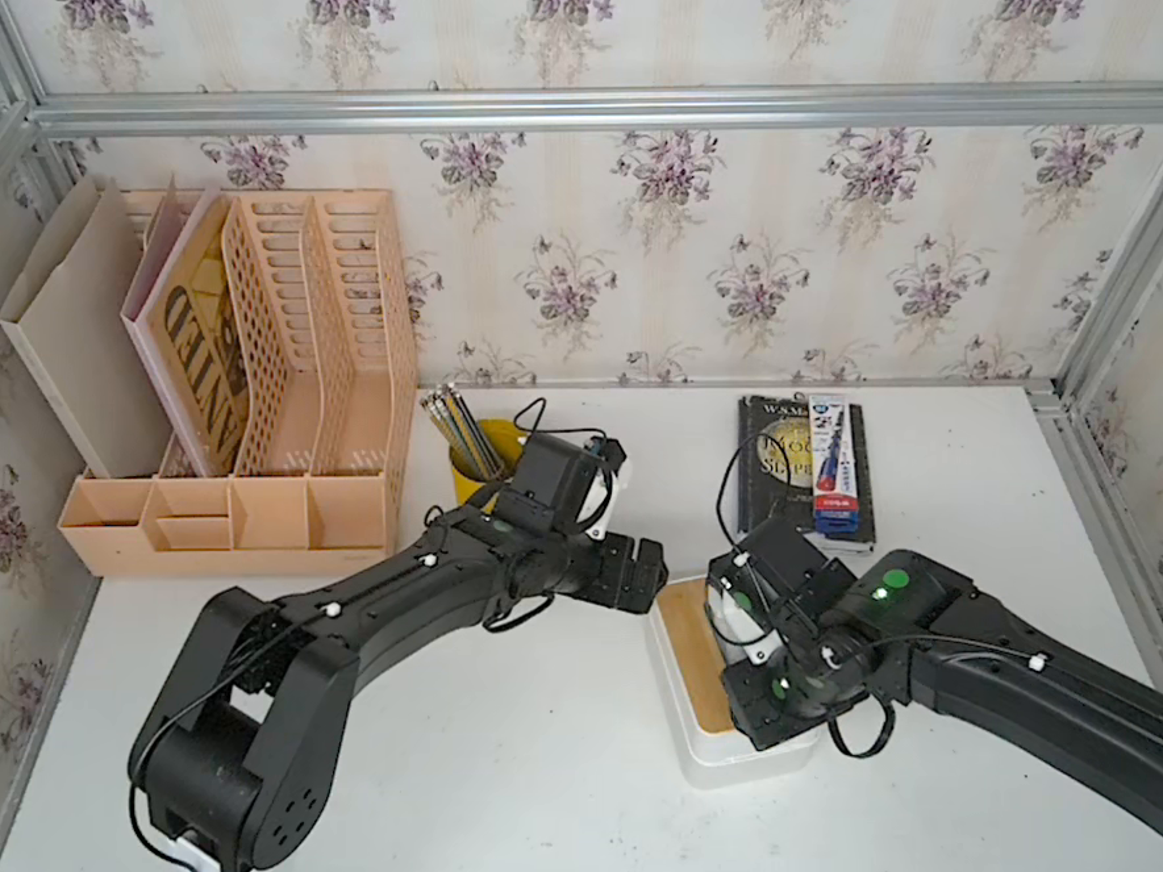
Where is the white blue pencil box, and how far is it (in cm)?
(834, 429), 114.4 cm
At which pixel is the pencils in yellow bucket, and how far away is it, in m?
(458, 428), 0.988 m
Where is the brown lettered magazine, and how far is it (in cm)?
(194, 304), 95.4 cm
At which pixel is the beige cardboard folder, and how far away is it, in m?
(63, 305), 0.873 m
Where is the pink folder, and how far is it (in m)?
(176, 216), 1.037 m
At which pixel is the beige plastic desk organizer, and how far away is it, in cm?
(284, 320), 117.0 cm
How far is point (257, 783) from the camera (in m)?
0.495
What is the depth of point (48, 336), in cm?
87.6
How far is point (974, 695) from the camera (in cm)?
52.5
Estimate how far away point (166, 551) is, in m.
1.027
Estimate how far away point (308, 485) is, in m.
1.016
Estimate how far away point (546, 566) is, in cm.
73.1
